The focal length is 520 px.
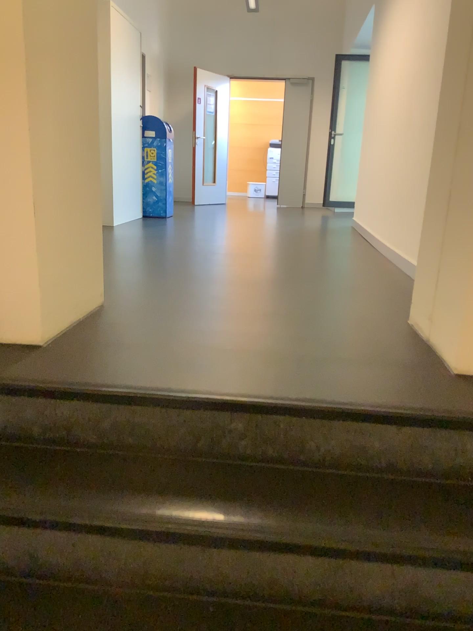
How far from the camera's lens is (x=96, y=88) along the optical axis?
1.94 m

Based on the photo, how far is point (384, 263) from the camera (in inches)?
133

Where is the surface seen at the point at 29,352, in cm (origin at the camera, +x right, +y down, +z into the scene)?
(-60, 13, 154)

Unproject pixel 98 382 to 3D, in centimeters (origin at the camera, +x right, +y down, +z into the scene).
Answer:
(-35, 19, 135)

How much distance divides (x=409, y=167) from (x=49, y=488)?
3030 millimetres

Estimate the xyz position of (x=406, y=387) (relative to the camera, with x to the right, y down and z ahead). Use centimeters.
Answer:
(46, 21, 142)

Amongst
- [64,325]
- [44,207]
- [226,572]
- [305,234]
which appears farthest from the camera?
[305,234]

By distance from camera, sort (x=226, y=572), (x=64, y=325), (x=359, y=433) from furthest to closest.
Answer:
(x=64, y=325) → (x=359, y=433) → (x=226, y=572)

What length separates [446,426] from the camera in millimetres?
1268

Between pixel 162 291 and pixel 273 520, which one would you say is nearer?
pixel 273 520

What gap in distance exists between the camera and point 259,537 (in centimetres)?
106

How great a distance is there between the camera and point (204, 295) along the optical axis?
91.5 inches

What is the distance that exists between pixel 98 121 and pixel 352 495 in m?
1.64

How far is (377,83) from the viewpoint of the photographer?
3.88m

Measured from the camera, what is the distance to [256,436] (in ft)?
4.30

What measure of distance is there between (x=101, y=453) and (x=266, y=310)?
3.24ft

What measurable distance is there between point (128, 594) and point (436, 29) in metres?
3.45

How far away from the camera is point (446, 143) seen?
1746 mm

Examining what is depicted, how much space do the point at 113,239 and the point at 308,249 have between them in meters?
1.44

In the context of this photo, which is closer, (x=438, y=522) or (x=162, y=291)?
(x=438, y=522)

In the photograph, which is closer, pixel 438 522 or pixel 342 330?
pixel 438 522

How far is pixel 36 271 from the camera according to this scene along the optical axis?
158 cm

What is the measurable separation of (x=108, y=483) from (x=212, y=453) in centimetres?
26
